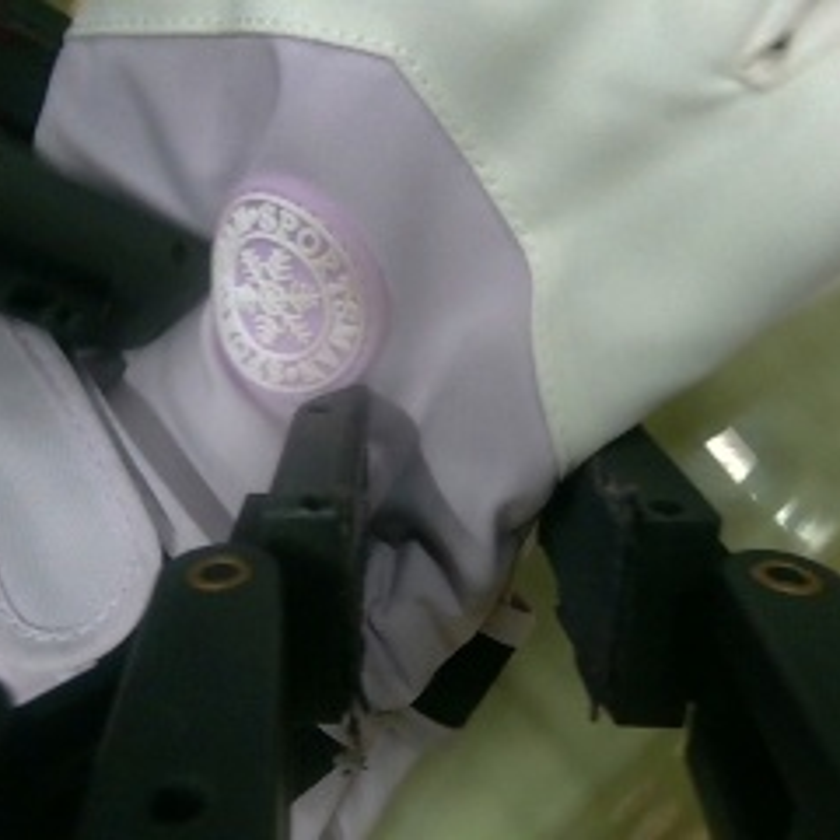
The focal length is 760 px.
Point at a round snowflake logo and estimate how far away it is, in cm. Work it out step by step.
Location: (292, 295)
Edge pixels: (261, 194), (311, 391)
Span in the image = sqrt((311 - 261)**2 + (391 - 194)**2) = 203 px
Physical span ~ 2.3 cm
Distance = focal length * physical span / span in the image = 760 * 2.3 / 203 = 8.6 cm
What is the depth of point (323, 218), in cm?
8.4
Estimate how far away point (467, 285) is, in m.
0.082
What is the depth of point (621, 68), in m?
0.071
